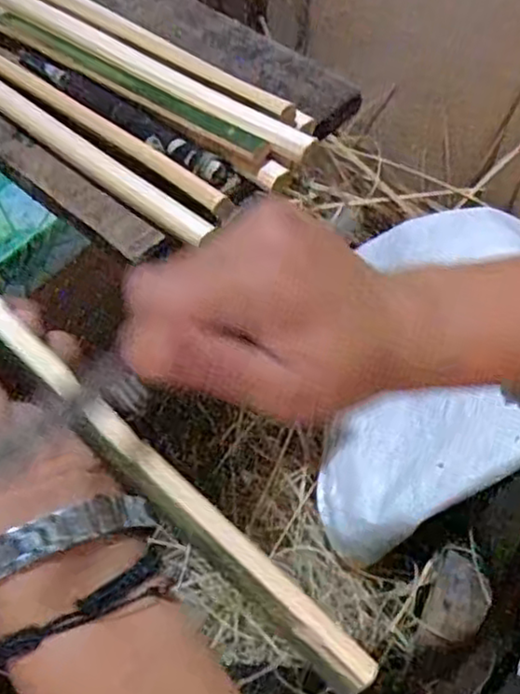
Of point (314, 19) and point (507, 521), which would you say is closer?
point (507, 521)

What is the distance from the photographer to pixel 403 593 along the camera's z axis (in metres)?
0.60

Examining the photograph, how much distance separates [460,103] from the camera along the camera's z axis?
0.82 m

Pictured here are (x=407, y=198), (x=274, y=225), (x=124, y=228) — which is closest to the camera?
(x=274, y=225)

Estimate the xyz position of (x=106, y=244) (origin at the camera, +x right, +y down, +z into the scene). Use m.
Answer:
(-0.095, -0.063, 0.437)

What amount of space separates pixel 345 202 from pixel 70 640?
667 mm

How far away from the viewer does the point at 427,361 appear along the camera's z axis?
26.9 centimetres

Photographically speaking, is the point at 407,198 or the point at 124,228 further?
the point at 407,198

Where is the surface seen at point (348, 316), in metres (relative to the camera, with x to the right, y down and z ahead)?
(0.031, -0.010, 0.243)

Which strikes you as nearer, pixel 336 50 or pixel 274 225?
pixel 274 225

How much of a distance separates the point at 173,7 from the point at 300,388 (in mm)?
441

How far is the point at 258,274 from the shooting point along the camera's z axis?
0.770 feet

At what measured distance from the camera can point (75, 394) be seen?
0.25m

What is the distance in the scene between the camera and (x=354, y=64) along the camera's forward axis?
83.5cm

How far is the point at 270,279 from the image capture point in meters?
0.23

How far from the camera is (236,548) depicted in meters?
0.24

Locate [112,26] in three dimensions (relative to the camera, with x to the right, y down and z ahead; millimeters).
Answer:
(-106, -229, 512)

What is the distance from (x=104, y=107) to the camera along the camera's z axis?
0.49 meters

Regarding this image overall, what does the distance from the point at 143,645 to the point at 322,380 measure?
10.6 centimetres

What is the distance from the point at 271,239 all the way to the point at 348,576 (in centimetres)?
49.4

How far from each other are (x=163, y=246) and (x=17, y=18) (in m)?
0.26

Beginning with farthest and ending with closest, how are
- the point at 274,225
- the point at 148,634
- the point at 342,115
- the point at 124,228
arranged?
the point at 342,115 → the point at 124,228 → the point at 274,225 → the point at 148,634

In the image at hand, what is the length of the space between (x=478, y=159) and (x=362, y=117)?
15.4cm
